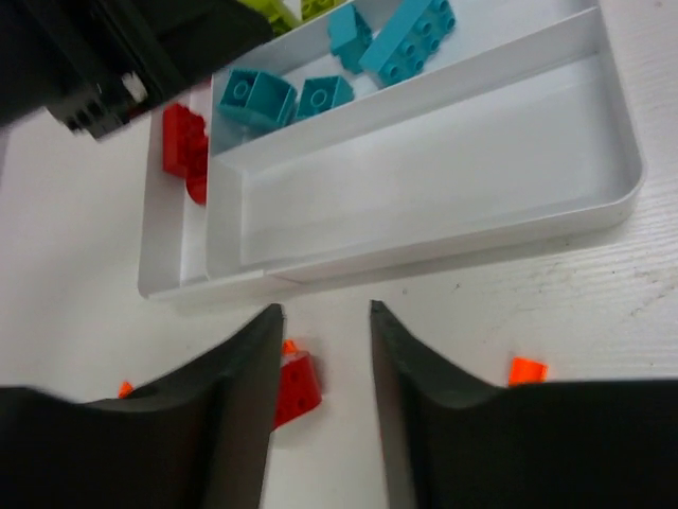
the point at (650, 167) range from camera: 20.5 cm
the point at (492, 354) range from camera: 22.5 cm
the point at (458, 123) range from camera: 26.0 cm
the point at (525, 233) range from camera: 21.3 cm
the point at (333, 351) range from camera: 27.7 cm
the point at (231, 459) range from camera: 8.0 cm
